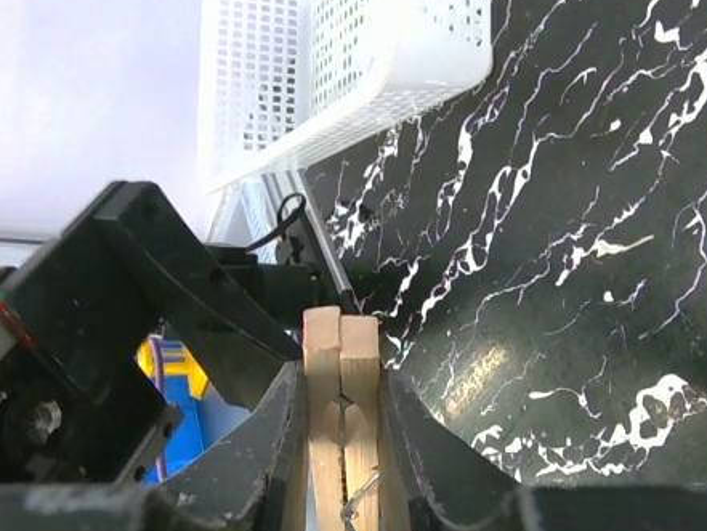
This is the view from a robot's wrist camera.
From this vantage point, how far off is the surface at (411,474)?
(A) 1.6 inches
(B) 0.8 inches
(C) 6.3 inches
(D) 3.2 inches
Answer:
(D) 3.2 inches
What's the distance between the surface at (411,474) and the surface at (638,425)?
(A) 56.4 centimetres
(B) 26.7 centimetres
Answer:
(B) 26.7 centimetres
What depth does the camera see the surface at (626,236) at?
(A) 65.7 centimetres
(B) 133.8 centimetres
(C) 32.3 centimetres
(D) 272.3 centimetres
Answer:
(C) 32.3 centimetres
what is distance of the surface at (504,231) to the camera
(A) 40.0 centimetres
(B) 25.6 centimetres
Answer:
(A) 40.0 centimetres
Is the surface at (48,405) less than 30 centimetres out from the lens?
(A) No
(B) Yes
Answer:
(B) Yes
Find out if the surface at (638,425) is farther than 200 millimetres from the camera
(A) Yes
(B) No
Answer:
(A) Yes
